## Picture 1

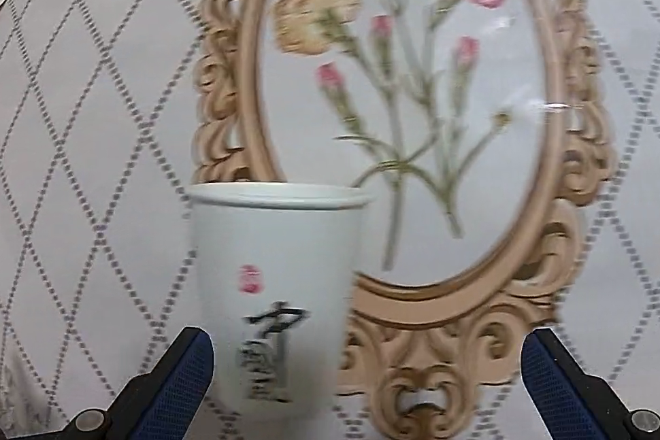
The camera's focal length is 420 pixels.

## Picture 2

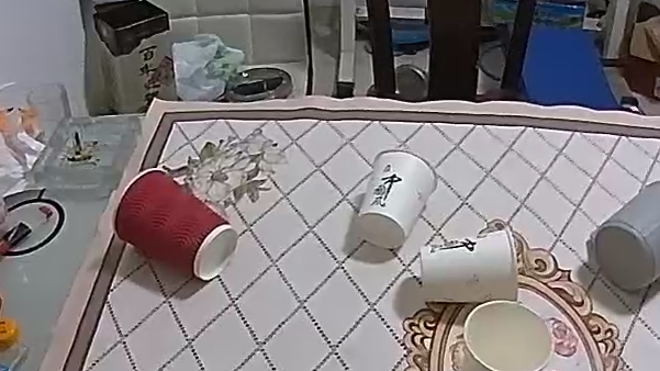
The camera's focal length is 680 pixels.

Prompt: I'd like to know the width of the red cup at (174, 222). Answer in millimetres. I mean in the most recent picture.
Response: 84 millimetres

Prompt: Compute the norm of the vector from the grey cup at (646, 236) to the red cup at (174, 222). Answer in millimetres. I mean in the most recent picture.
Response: 465 millimetres

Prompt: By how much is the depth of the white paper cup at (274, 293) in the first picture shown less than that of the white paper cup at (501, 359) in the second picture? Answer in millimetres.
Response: 360 millimetres

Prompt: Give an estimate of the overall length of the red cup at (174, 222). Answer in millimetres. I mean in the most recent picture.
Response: 128 millimetres

